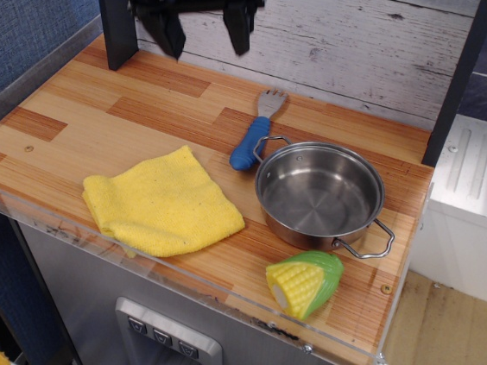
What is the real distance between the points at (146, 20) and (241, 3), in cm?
7.3
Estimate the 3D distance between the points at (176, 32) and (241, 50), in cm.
5.7
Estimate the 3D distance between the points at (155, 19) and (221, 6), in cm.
4.9
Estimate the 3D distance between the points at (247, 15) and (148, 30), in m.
0.075
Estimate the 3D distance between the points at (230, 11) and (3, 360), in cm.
24.9
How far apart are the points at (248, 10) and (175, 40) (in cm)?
7.0
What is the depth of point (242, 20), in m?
0.358
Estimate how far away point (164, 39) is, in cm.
39.3
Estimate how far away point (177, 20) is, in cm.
41.0
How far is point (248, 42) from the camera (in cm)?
38.0
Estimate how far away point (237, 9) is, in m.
0.351
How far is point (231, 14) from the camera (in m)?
0.356
